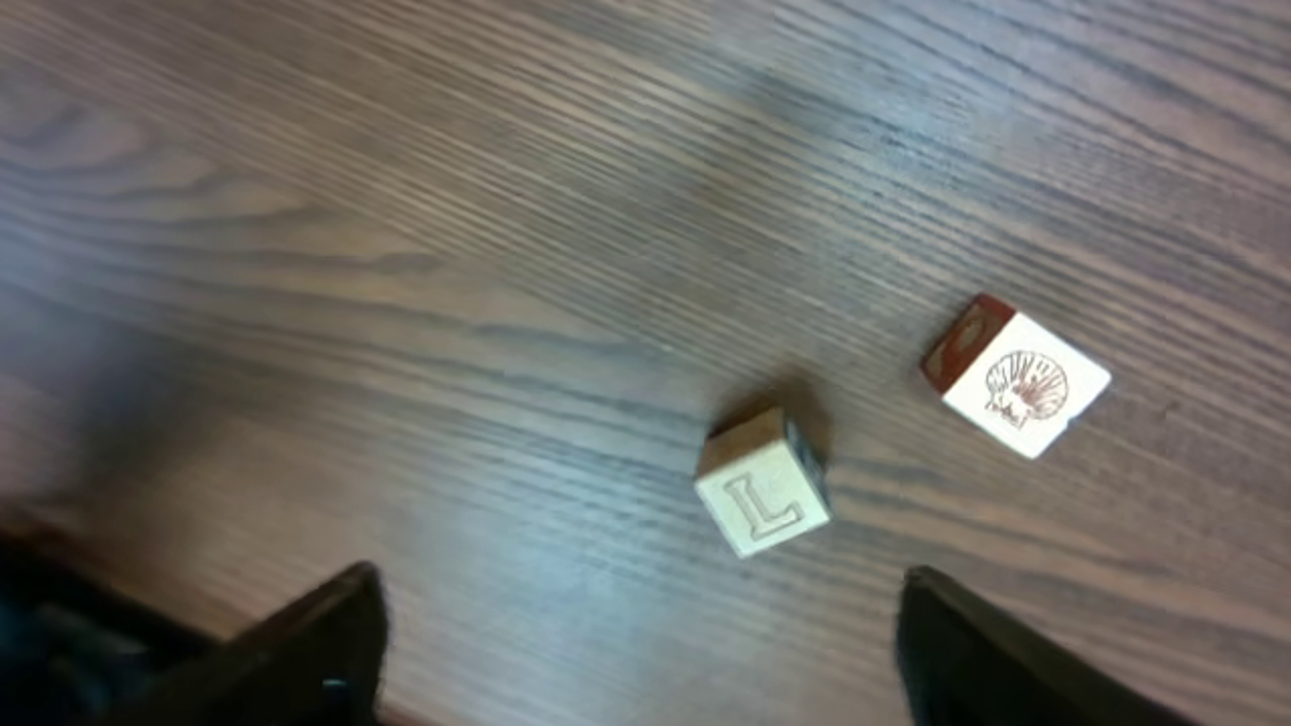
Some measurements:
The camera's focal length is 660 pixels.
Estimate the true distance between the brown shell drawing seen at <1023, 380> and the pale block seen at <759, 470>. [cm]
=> 7.3 centimetres
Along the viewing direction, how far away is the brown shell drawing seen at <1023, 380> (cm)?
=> 16.9 centimetres
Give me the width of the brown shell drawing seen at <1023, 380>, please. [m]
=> 0.019 metres
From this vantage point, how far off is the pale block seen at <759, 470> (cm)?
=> 18.8 centimetres
